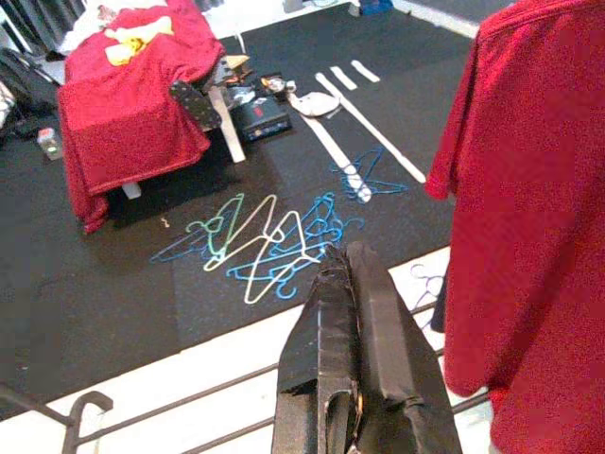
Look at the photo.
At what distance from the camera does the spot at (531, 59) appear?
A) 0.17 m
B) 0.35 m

B

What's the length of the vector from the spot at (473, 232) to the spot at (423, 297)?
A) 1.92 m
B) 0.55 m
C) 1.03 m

B

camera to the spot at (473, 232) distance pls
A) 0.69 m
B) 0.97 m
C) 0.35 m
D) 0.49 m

D

